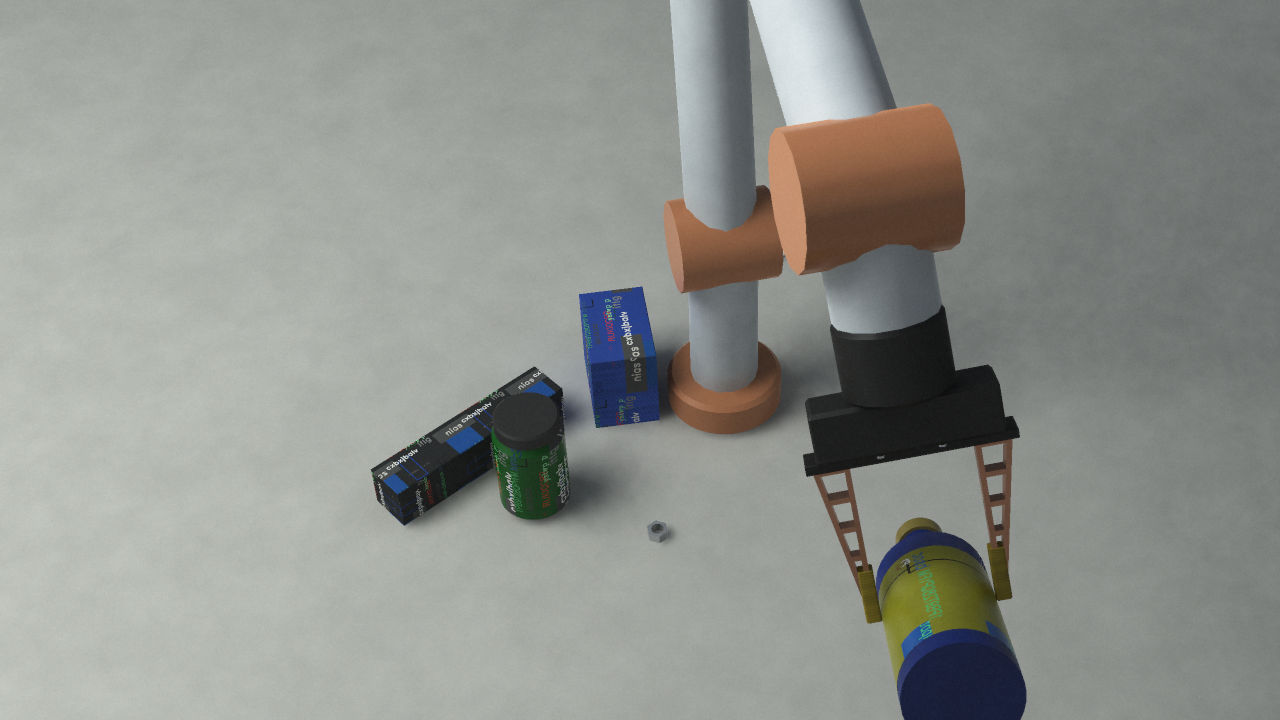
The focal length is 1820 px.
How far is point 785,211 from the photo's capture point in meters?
0.962

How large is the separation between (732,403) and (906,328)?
0.650m

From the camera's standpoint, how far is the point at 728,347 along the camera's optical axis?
5.156 feet

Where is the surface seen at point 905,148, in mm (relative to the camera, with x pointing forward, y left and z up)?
(927, -135, 107)

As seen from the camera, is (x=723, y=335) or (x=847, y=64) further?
(x=723, y=335)

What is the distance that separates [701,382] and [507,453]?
0.676 ft

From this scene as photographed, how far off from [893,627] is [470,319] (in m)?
0.824

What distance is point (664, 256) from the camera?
5.891ft

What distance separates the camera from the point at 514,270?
70.46 inches

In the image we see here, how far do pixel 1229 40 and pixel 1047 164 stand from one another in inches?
12.26

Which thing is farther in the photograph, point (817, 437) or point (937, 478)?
point (937, 478)

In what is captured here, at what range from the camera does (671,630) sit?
147.0 cm

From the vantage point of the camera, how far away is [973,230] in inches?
71.04

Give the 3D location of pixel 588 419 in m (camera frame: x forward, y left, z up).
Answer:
(1.642, 0.046, -0.054)

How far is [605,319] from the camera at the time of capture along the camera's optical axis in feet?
5.295

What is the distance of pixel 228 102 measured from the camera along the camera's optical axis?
6.587ft

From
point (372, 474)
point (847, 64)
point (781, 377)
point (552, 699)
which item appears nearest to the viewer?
point (847, 64)
